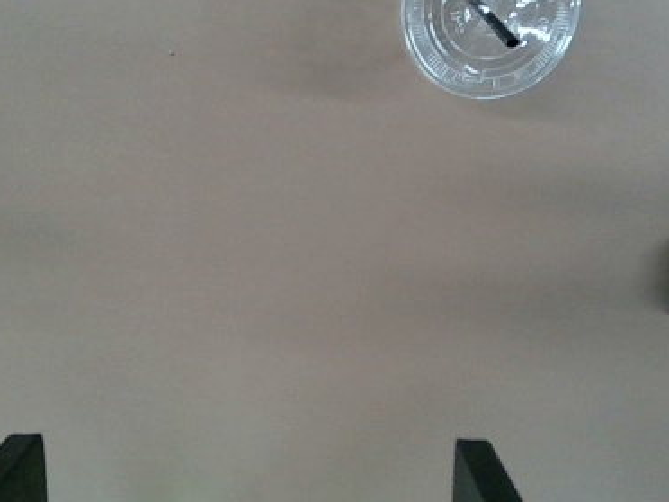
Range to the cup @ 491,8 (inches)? 15.1 in
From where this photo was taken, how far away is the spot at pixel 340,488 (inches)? 26.8 in
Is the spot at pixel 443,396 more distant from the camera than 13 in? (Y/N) Y
